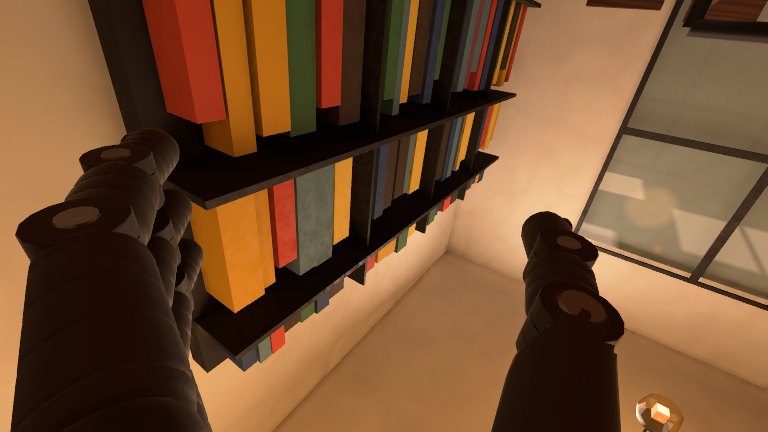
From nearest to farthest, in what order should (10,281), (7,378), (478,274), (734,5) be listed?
(10,281)
(7,378)
(734,5)
(478,274)

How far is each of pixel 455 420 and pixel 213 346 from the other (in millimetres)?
2247

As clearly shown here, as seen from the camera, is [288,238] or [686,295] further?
[686,295]

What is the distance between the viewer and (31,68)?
903 mm

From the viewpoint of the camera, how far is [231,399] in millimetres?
2092

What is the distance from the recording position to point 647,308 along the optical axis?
377.4 centimetres

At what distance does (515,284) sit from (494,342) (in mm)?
1150

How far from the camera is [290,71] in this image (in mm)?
1116

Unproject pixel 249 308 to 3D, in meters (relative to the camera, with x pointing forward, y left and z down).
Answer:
(1.443, 0.582, 0.400)

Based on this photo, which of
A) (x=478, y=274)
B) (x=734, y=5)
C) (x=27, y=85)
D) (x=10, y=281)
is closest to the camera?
(x=27, y=85)

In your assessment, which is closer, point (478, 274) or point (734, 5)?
point (734, 5)

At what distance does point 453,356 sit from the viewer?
11.192ft

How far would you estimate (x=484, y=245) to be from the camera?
4661 mm

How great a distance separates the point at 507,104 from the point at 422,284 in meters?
2.41

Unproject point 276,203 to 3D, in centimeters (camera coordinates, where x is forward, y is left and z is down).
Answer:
(125.2, 40.3, -4.7)

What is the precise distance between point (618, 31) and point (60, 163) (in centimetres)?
404.6

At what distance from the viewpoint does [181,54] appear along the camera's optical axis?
84.5 cm

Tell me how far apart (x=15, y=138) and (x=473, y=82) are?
2.45 meters

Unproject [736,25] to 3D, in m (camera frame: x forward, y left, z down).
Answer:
(0.424, -0.449, -0.242)

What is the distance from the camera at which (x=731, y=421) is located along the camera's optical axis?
3.08 m

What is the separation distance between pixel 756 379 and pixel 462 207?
3499 mm

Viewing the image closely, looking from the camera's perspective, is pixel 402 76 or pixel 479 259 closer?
pixel 402 76

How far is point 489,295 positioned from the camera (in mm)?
4265
